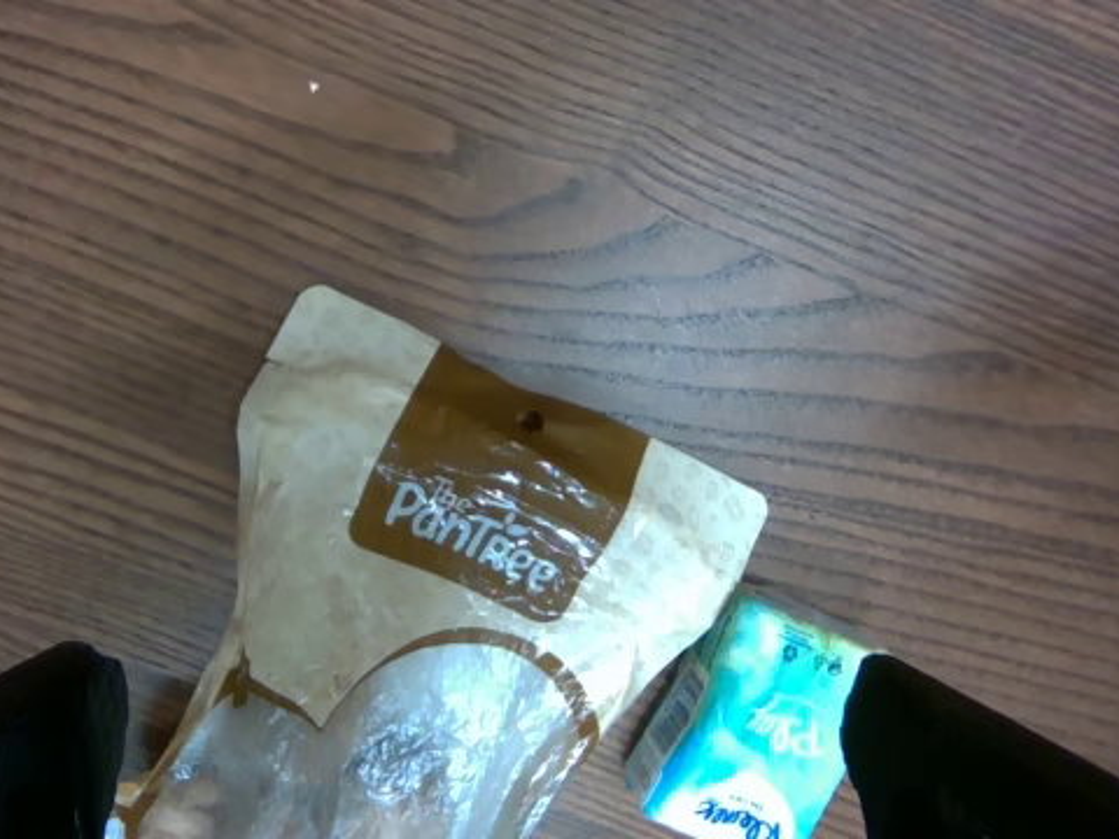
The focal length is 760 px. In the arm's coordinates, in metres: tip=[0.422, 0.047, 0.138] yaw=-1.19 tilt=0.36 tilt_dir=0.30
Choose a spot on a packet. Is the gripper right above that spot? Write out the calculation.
Packet: at (493, 551)
Going straight down, the gripper lands at: (462, 498)
Error right in the image ~ 0.009 m
Error up in the image ~ -0.016 m
Image right, in the arm's axes = (cos(yaw), sin(yaw)) = (cos(-1.19), sin(-1.19)) = (0.372, -0.928)
Image up, in the arm's axes = (-sin(yaw), cos(yaw)) = (0.928, 0.372)
Move = error right * image right + error up * image up = 0.009 * (0.372, -0.928) + (-0.016) * (0.928, 0.372) = (-0.012, -0.014) m
Target = tip + move = (0.422, 0.047) + (-0.012, -0.014) = (0.410, 0.033) m
Length of the move = sqrt((-0.012)**2 + (-0.014)**2) = 0.018 m
Lined up (within 0.02 m)? 0.018 < 0.02, so yes
